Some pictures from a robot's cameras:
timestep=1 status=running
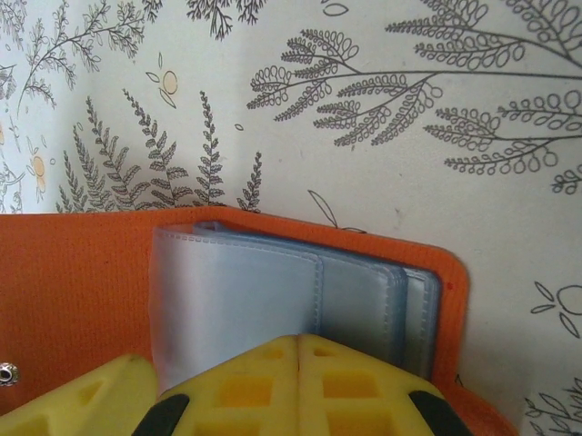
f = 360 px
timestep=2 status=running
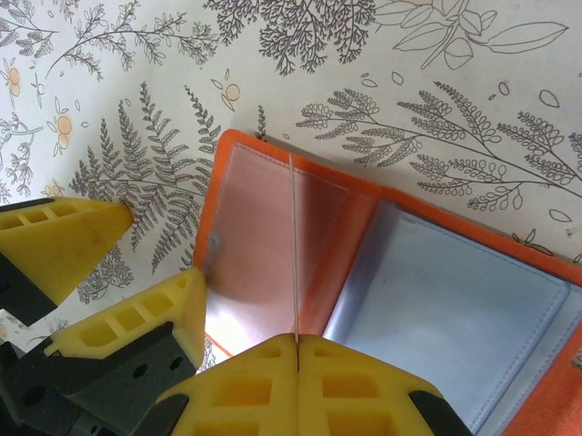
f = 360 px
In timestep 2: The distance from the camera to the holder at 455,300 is 4.9 inches.
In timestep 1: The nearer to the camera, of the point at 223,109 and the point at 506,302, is the point at 506,302.
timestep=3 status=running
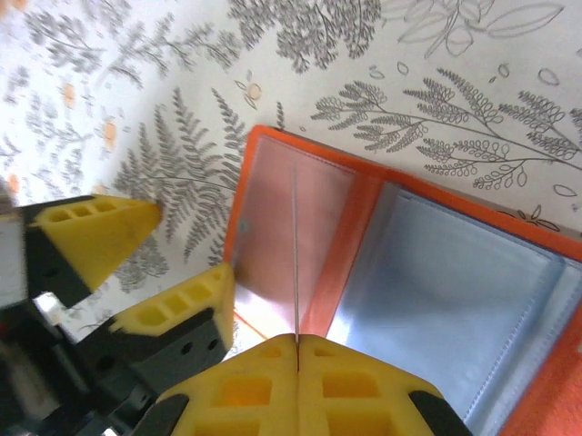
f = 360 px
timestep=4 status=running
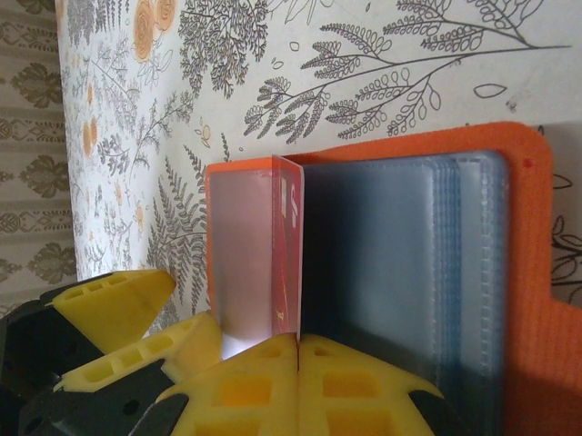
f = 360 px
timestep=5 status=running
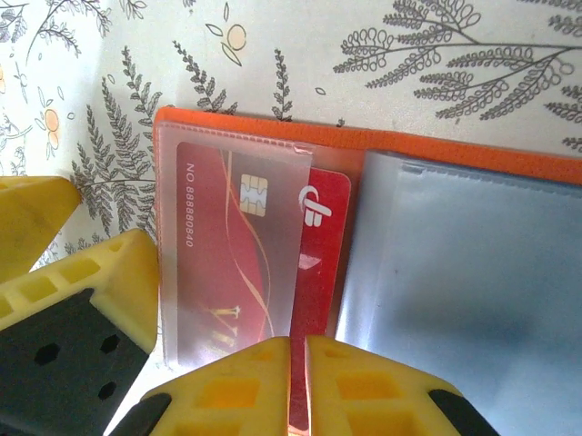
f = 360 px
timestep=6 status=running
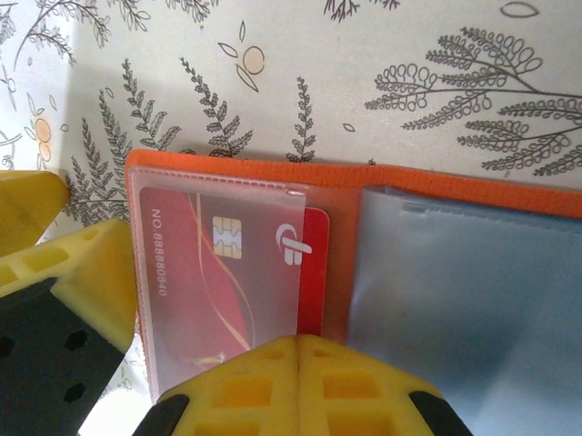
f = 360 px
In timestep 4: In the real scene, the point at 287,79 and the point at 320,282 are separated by 2.9 inches, point to point.
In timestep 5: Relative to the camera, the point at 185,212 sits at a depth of 4.6 inches.
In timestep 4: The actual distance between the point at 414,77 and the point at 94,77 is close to 14.3 inches.
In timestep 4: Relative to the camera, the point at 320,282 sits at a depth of 4.2 inches.
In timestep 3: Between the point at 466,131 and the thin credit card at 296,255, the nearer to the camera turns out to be the point at 466,131.
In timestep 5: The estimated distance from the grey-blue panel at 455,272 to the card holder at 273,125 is 2.4 inches.
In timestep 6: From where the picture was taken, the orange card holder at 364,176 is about 3.1 inches away.
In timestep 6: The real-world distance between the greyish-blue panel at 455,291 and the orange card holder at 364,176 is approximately 1.2 inches.
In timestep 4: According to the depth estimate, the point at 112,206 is 13.2 inches from the camera.
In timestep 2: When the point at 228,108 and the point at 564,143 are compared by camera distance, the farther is the point at 228,108.
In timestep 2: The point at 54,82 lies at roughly 8.4 inches from the camera.
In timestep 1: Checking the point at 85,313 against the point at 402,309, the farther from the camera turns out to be the point at 85,313.
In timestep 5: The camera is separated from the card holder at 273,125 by 3.9 inches.
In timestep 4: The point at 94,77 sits 13.9 inches from the camera.
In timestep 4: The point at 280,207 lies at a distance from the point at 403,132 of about 1.8 inches.
